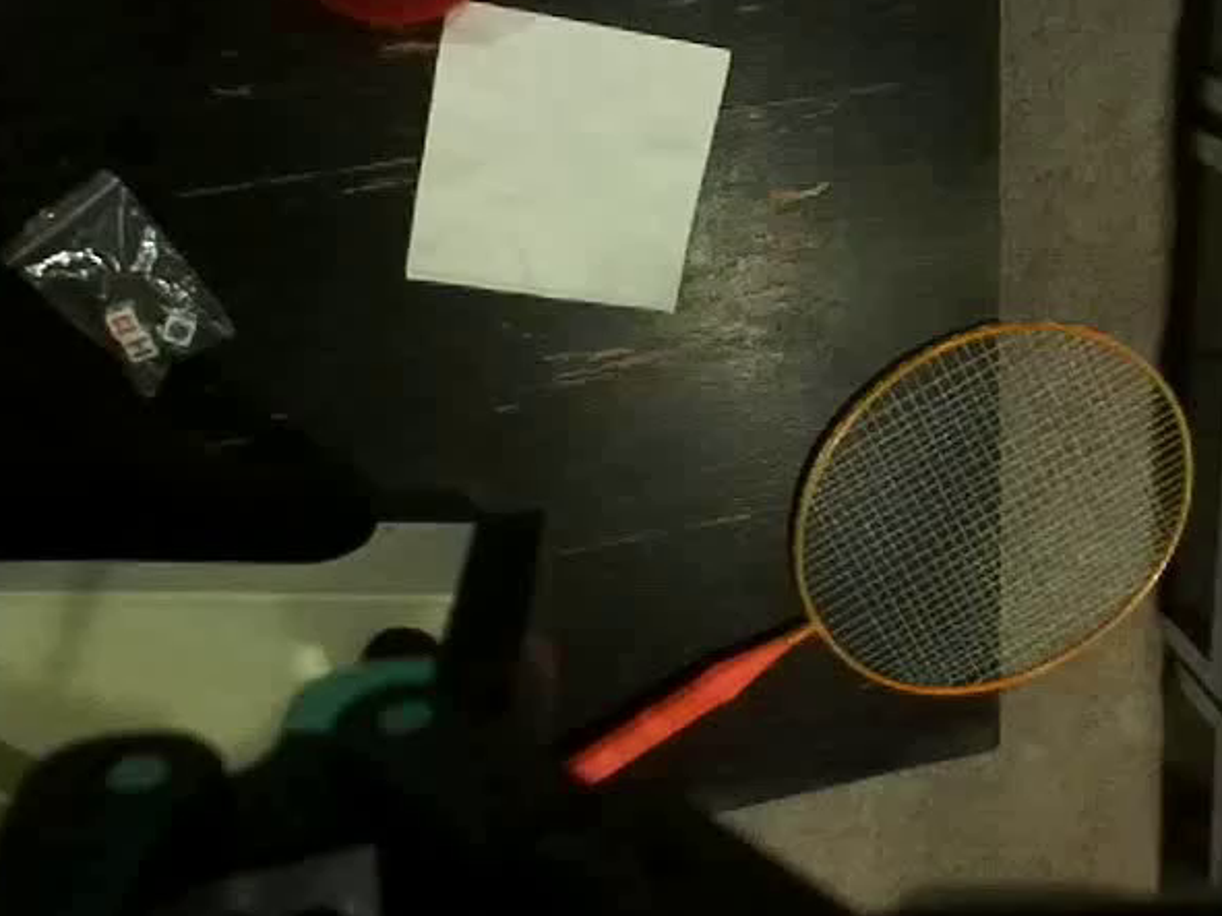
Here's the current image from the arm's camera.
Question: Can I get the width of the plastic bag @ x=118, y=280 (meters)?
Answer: Around 0.073 meters

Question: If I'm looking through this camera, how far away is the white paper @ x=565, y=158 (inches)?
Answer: Around 35.0 inches

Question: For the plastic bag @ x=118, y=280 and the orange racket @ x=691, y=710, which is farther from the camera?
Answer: The orange racket

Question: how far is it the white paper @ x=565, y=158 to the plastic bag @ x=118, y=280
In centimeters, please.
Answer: Around 26.3 centimeters

